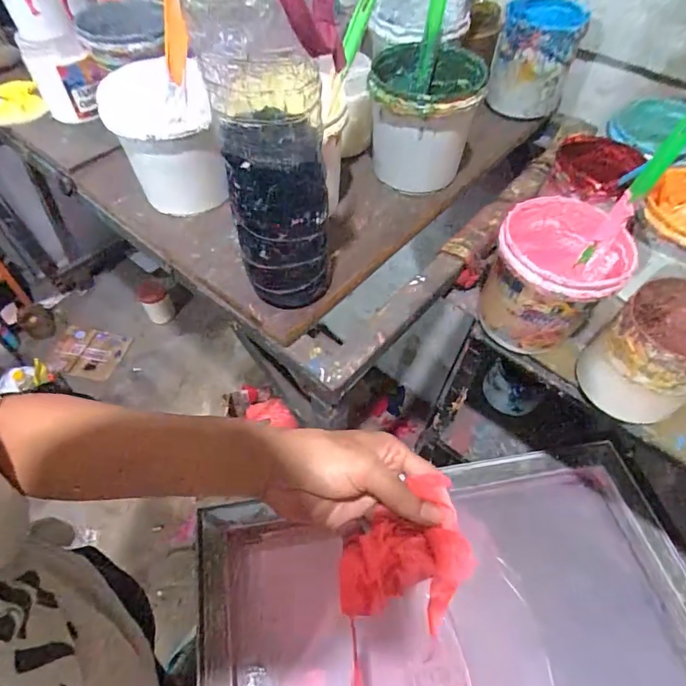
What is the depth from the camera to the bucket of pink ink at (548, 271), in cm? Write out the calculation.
Edge pixels: (489, 269), (635, 269)
Actual size across the view ≈ 16.1 cm
Size in pixels = 635 − 489 = 146 px
Focal length ≈ 450 px
Distance from the camera = focal length × actual size ÷ size in pixels = 450 × 16.1 ÷ 146 = 49.6 cm
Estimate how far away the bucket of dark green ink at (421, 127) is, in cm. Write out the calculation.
Edge pixels: (416, 42), (416, 194)
Actual size across the view ≈ 18.5 cm
Size in pixels = 194 − 42 = 152 px
Distance from the camera = focal length × actual size ÷ size in pixels = 450 × 18.5 ÷ 152 = 54.8 cm
